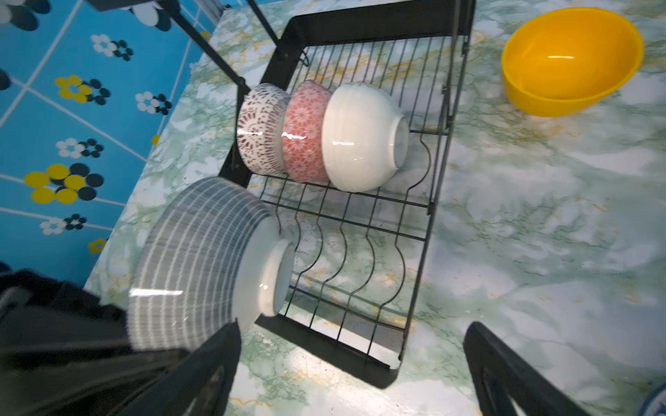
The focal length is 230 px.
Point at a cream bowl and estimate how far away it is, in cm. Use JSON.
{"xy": [360, 137], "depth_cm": 22.3}
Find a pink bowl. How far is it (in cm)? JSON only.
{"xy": [306, 133], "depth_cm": 24.5}
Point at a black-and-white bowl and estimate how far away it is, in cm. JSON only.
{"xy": [262, 130], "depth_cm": 27.6}
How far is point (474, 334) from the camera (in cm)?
8.6
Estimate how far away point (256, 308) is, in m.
0.155
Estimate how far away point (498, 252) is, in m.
0.251
